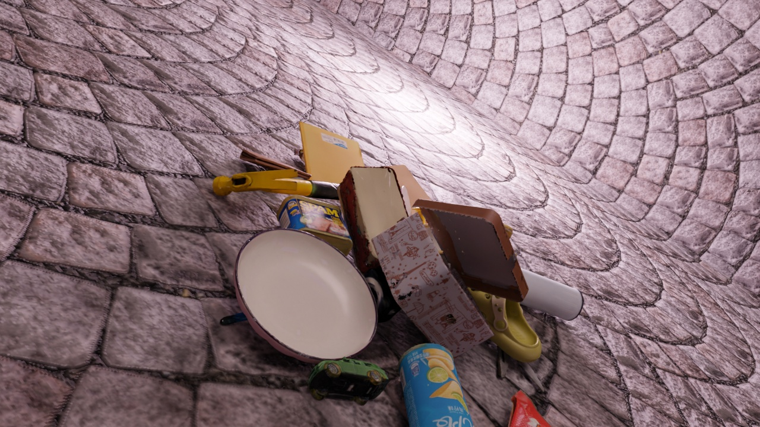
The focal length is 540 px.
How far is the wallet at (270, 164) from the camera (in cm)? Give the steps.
Edge pixels: (241, 153), (308, 179)
Real size ~ 12.5 cm
Size in the image = sqrt((308 - 241)**2 + (179 - 153)**2) = 72 px
Distance from the camera = focal length * real size / size in the image = 540 * 12.5 / 72 = 93.8 cm
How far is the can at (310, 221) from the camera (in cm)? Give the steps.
Edge pixels: (277, 211), (352, 243)
Real size ~ 12.4 cm
Size in the image = sqrt((352 - 277)**2 + (243 - 211)**2) = 82 px
Distance from the camera = focal length * real size / size in the image = 540 * 12.4 / 82 = 81.7 cm
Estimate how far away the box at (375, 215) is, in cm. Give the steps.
Edge pixels: (353, 166), (379, 266)
Real size ~ 16.1 cm
Size in the image = sqrt((379 - 353)**2 + (266 - 166)**2) = 103 px
Distance from the camera = focal length * real size / size in the image = 540 * 16.1 / 103 = 84.4 cm
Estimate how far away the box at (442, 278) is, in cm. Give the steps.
Edge pixels: (416, 201), (492, 336)
Real size ~ 21.3 cm
Size in the image = sqrt((492 - 416)**2 + (336 - 201)**2) = 155 px
Distance from the camera = focal length * real size / size in the image = 540 * 21.3 / 155 = 74.2 cm
